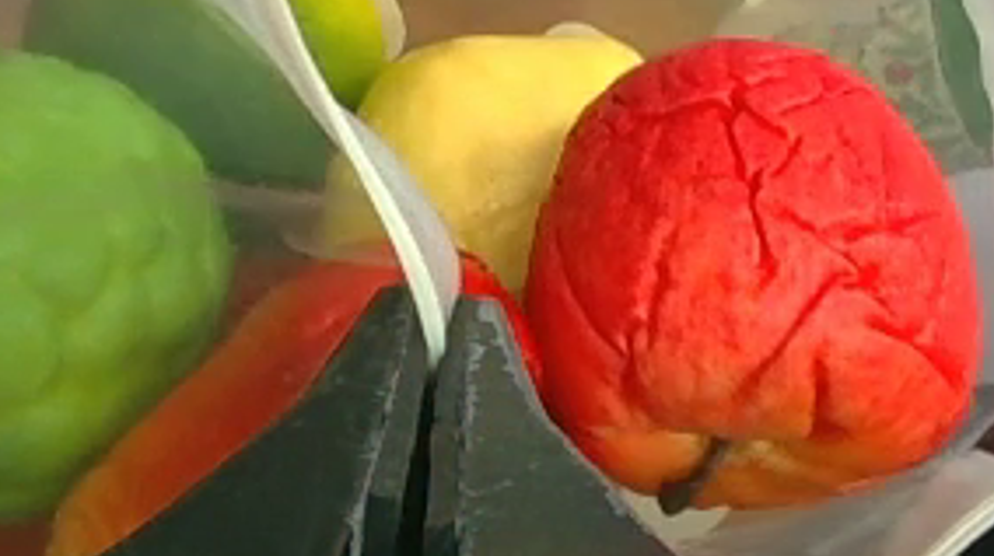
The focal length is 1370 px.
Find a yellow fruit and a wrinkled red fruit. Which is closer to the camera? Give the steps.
Yellow fruit: pixel (474, 110), depth ≈ 20.1 cm
Wrinkled red fruit: pixel (754, 316), depth ≈ 17.7 cm
Depths: 17.7 < 20.1
Closer to the camera: wrinkled red fruit
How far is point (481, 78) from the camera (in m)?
0.203
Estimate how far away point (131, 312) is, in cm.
19.3
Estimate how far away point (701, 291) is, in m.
0.178
